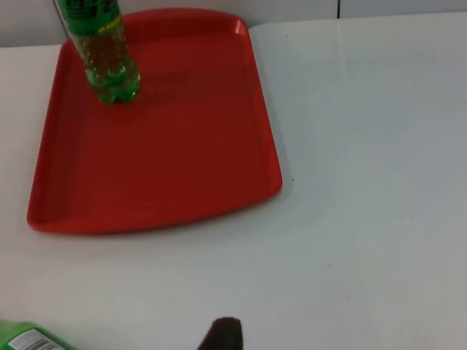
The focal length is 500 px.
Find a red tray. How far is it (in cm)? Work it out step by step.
Position in the image: (185, 153)
Opposite edges: (42, 137), (263, 100)
Apparent size = sqrt((263 - 42)^2 + (137 - 100)^2) = 224 px
True size: about 25.6 cm
Distance = focal length * true size / apparent size = 500 * 25.6 / 224 = 57.1 cm
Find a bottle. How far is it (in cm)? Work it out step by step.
Position in the image: (93, 21)
Opposite edges: (80, 54), (126, 40)
Apparent size = sqrt((126 - 80)^2 + (54 - 40)^2) = 48 px
True size: about 5.4 cm
Distance = focal length * true size / apparent size = 500 * 5.4 / 48 = 56.2 cm
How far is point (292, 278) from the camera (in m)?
0.450
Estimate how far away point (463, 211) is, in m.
0.485
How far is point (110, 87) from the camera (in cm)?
60.7
